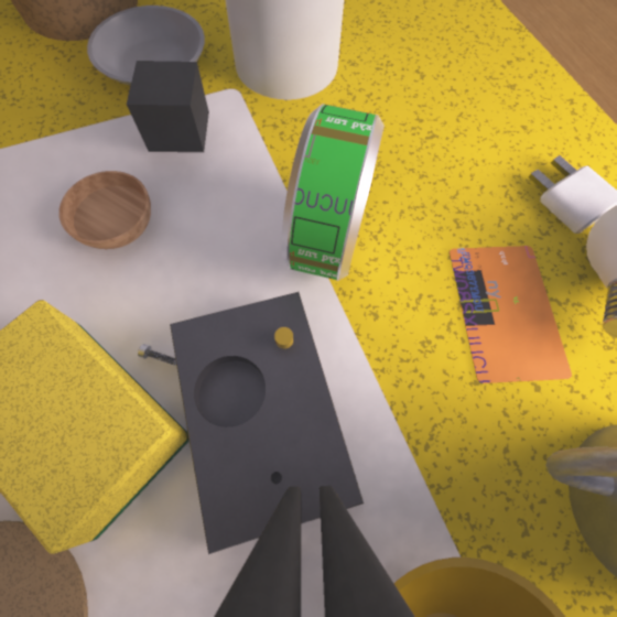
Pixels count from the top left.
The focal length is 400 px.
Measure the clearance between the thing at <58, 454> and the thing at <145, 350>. ~1 cm
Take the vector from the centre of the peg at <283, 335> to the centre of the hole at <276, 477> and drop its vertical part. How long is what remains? ~6 cm
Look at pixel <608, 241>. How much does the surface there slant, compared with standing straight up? ~13°
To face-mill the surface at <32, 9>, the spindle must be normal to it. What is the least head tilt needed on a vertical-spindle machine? ~86°
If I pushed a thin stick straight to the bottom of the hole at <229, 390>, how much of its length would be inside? ~1 cm
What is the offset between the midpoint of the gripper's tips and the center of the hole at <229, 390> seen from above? ~6 cm
